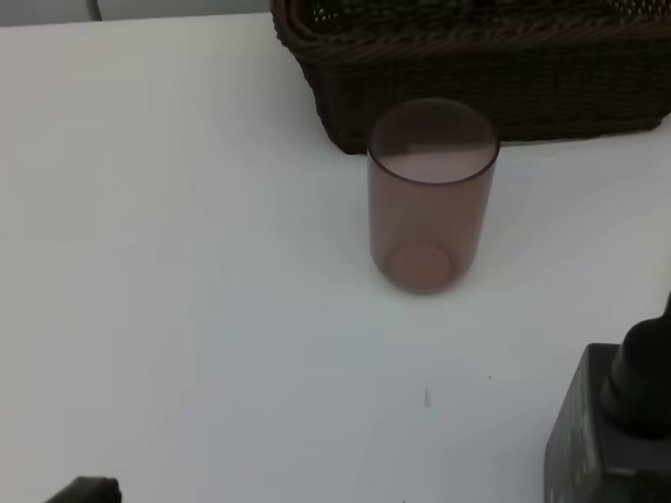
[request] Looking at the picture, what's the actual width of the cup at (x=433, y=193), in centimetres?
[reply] 6.1 centimetres
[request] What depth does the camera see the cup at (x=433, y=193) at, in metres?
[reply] 0.368 metres
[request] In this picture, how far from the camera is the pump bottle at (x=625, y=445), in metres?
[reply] 0.268 metres
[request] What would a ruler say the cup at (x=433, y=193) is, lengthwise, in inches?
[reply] 4.1 inches
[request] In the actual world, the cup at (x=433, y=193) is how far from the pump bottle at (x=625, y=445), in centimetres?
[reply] 15.4 centimetres
